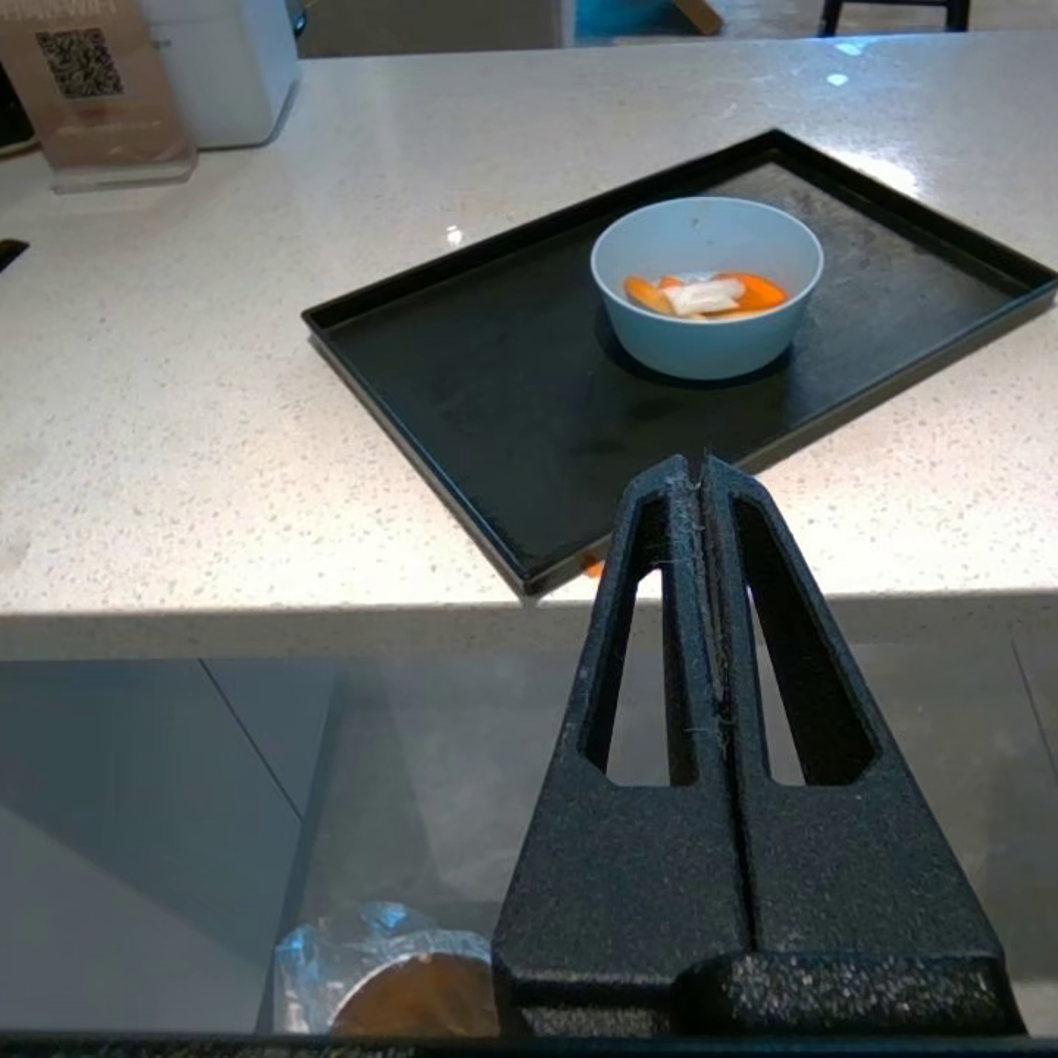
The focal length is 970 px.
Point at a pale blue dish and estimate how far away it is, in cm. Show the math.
Position in the image: (686, 237)
Edge pixels: (600, 288), (813, 288)
Size in the image = 813 − 600 = 213 px
True size ≈ 11.6 cm
Depth = focal length × true size / size in the image = 970 × 11.6 / 213 = 52.8 cm
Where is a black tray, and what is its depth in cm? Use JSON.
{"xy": [470, 347], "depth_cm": 54.0}
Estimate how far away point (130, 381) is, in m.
0.54
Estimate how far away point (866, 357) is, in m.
0.53
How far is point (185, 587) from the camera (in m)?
0.44
